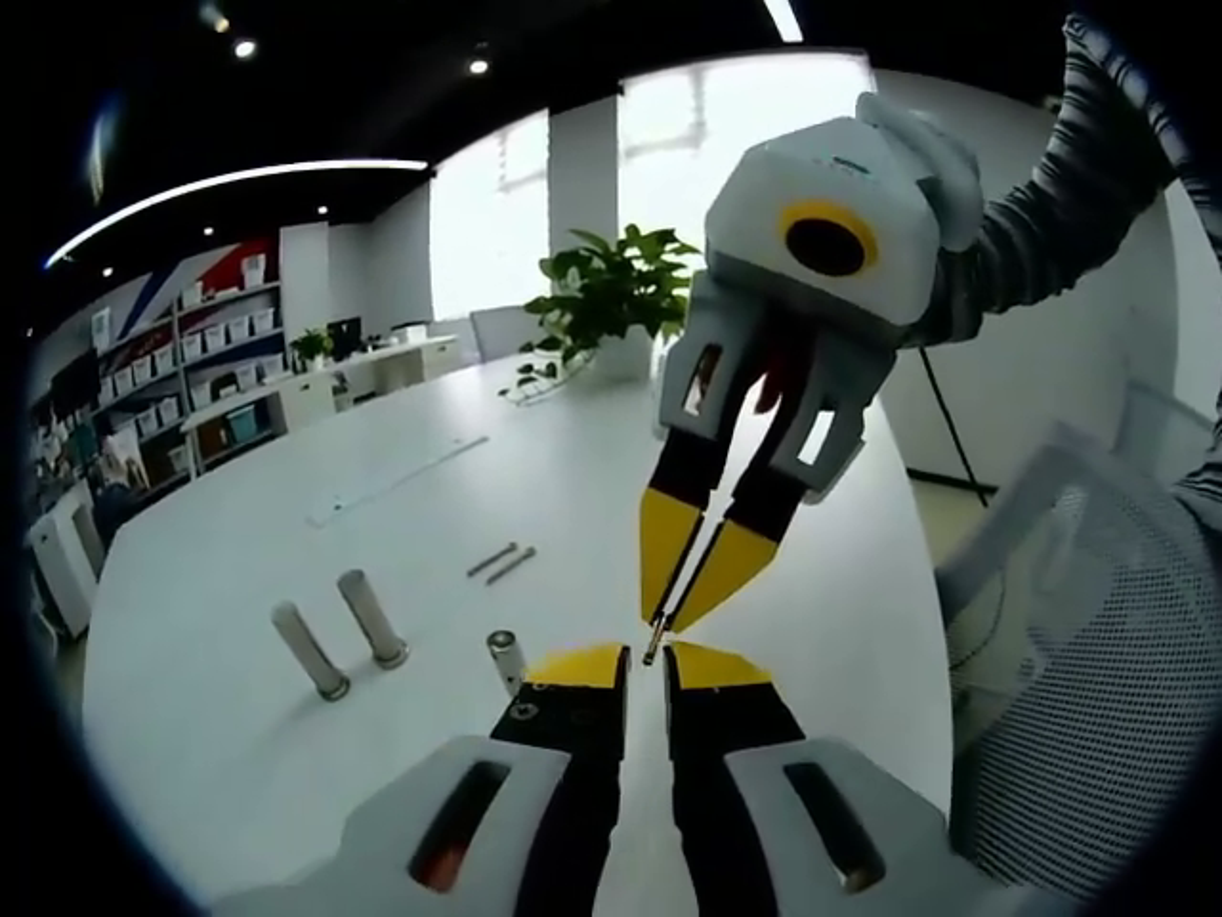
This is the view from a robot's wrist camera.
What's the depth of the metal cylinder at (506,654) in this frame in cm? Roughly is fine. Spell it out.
fifteen centimetres
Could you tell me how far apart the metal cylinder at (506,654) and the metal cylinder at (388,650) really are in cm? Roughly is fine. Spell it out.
eleven centimetres
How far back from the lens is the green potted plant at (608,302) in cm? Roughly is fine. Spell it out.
seventy-nine centimetres
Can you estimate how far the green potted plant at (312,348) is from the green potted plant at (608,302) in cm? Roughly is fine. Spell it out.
two hundred eighty-four centimetres
